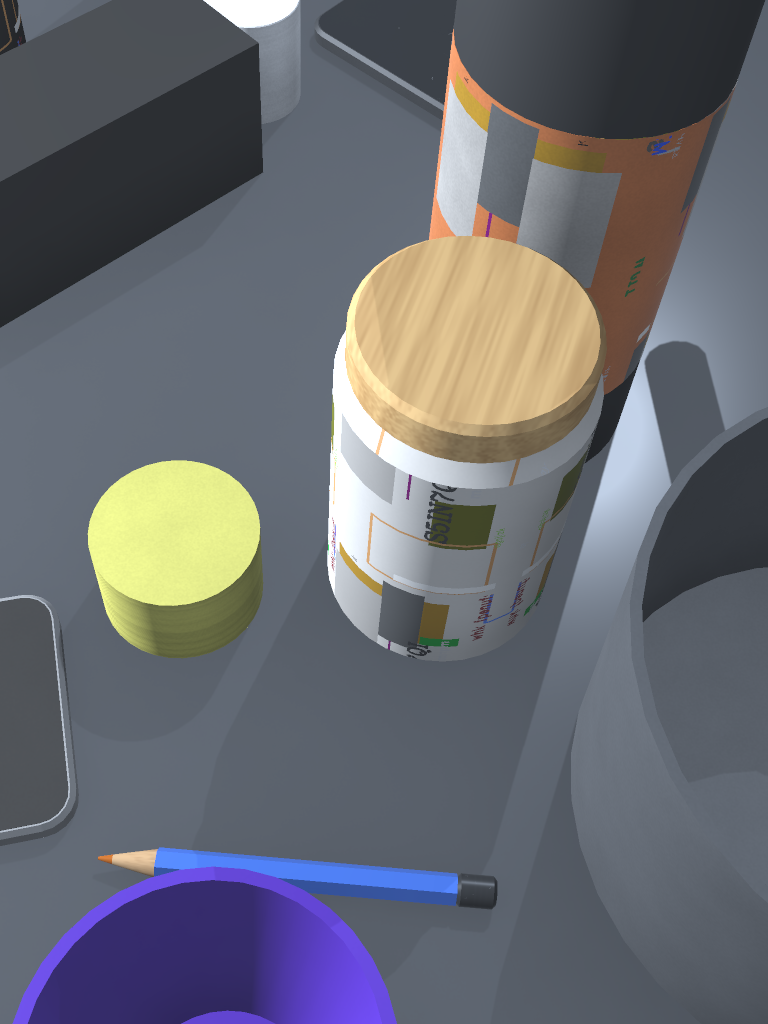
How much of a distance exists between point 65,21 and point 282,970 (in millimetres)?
427

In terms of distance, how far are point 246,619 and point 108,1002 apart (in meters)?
0.132

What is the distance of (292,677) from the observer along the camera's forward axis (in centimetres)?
39.7

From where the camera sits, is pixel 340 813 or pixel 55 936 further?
pixel 340 813

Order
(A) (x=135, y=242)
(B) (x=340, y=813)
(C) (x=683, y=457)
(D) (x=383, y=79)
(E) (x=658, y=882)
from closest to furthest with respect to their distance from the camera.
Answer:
(E) (x=658, y=882)
(B) (x=340, y=813)
(C) (x=683, y=457)
(A) (x=135, y=242)
(D) (x=383, y=79)

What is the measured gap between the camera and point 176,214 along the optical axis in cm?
49.5

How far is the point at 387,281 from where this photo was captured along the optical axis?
1.061 feet

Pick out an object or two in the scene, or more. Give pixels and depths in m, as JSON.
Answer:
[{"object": "jar", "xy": [458, 441], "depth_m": 0.304}]

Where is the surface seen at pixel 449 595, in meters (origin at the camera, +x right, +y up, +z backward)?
(0.019, -0.024, -0.361)

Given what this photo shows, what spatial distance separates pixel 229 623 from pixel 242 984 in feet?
0.360

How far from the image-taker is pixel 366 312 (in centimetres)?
31.7

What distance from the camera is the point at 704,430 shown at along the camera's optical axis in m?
0.458

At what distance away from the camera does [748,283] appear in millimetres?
498

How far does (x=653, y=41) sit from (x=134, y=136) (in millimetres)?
219

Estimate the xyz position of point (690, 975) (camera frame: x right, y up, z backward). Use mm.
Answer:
(79, -120, -331)

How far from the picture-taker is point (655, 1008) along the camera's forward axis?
0.350m

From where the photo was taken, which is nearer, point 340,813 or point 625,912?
point 625,912

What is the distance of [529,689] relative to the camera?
39.9cm
